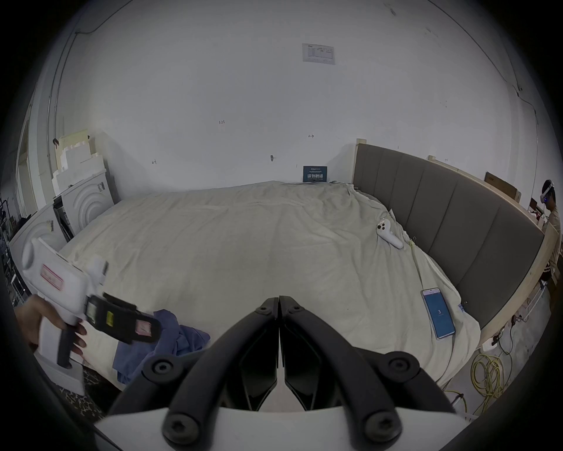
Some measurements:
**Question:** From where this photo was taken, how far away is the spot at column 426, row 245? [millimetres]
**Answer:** ~421 mm

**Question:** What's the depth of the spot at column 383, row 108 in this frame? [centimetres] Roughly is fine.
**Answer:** ~89 cm

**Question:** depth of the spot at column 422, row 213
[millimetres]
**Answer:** ~446 mm

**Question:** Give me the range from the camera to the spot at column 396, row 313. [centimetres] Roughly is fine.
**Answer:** ~29 cm

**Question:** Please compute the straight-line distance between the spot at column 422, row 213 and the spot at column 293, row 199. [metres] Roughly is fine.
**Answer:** ~0.59 m

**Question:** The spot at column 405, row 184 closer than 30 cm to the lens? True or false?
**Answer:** false

